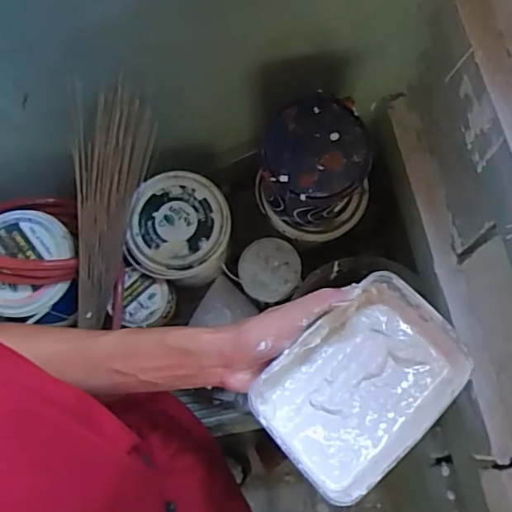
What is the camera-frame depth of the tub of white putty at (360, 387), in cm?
43.5
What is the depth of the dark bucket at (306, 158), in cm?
81.7
